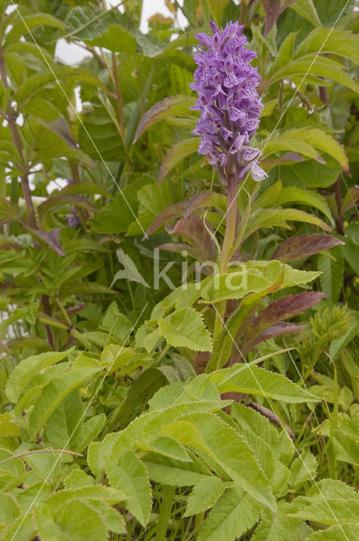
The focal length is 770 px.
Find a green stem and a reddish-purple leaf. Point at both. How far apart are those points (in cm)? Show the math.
Green stem: at (226, 245), depth ~ 52.7 cm
Reddish-purple leaf: at (277, 316), depth ~ 53.1 cm
Offset across the image ~ 6.0 cm
Depth offset = 53.1 - 52.7 = 0.4 cm
Straight-line distance = sqrt(offset across the image**2 + depth offset**2) = sqrt(6.0**2 + 0.4**2) = 6.0 cm
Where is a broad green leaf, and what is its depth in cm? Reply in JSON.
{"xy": [223, 452], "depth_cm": 40.0}
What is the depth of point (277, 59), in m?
0.60
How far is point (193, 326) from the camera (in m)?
0.50
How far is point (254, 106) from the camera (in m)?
0.52
